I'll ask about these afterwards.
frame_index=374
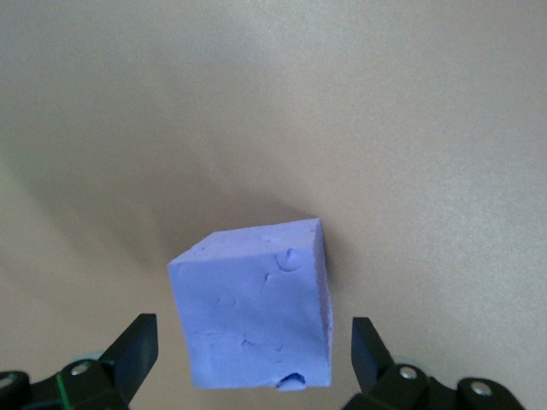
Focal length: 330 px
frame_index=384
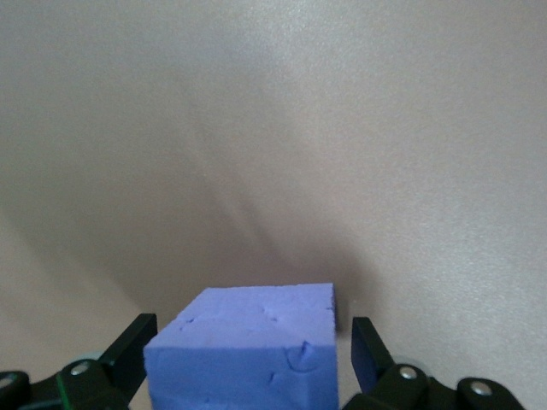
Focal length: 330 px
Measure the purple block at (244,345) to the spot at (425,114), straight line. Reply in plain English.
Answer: approx 118 mm
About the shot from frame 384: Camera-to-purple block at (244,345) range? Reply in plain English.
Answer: The camera is 102 mm from the purple block at (244,345).
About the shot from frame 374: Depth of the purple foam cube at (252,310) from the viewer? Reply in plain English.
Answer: It's about 134 mm away.
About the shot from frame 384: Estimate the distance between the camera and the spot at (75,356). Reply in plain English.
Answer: 179 mm from the camera.
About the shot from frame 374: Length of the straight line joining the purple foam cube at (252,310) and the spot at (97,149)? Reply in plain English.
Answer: They're about 140 mm apart.
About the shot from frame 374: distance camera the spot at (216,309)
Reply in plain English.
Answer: Around 136 mm.
